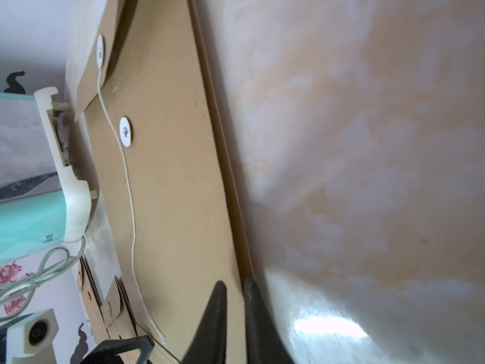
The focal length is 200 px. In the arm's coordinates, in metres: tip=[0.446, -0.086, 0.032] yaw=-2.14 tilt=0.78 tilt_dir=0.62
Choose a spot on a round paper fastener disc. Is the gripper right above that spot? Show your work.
Round paper fastener disc: at (125, 124)
Where the gripper would land: (252, 277)
Error right in the picture ≈ -0.131 m
Error up in the picture ≈ 0.073 m
Picture right, in the arm's axes = (cos(yaw), sin(yaw)) = (cos(-2.14), sin(-2.14)) = (-0.539, -0.842)
Picture up, in the arm's axes = (-sin(yaw), cos(yaw)) = (0.842, -0.539)
Move = error right · picture right + error up · picture up = -0.131 · (-0.539, -0.842) + 0.073 · (0.842, -0.539) = (0.132, 0.071) m
New position = tip + move = (0.446, -0.086) + (0.132, 0.071) = (0.578, -0.015) m
Distance to move = √(0.132² + 0.071²) = 0.150 m
Lined up (within 0.02 m)? 0.150 ≥ 0.02, so no
